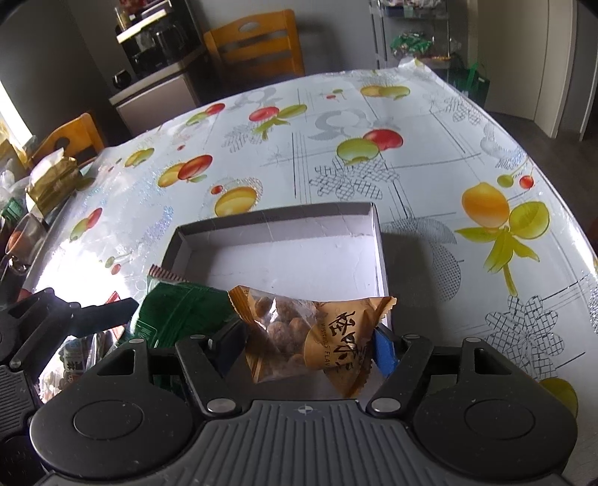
Could you figure out which of the spot at (422, 137) and the spot at (516, 101) is farther away?
=> the spot at (516, 101)
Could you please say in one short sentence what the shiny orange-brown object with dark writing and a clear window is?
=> It is a sealed snack packet with round brown pieces inside.
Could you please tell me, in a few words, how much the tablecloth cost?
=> Can't tell from the photo.
Find the distance between the spot at (111, 270) and the camera.
=> approximately 30.9 centimetres
How far back from the lens is the spot at (311, 477)?
=> approximately 3.6 centimetres
Check if the spot at (501, 116) is closer to camera than the shallow white cardboard box located at (283, 258).
=> no
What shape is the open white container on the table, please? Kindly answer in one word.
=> Rectangular
